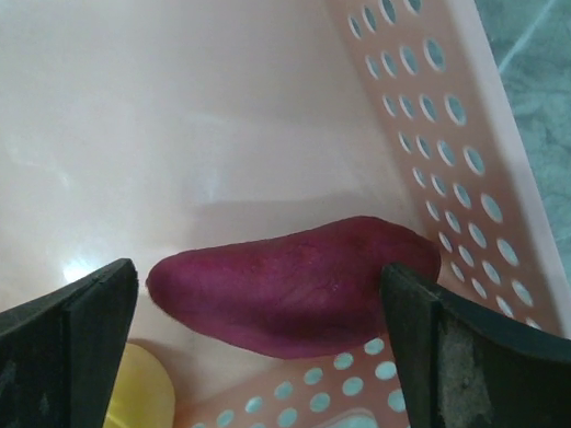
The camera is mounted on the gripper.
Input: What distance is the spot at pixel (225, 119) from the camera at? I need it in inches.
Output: approx. 6.8 in
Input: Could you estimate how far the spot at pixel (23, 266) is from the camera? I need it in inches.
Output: approx. 7.2 in
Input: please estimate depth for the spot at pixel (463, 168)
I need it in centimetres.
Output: approx. 12.6 cm
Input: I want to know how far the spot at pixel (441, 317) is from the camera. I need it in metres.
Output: approx. 0.098 m
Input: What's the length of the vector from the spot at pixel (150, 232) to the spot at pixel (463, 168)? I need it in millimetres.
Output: approx. 125 mm
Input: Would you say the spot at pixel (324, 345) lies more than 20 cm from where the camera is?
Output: no
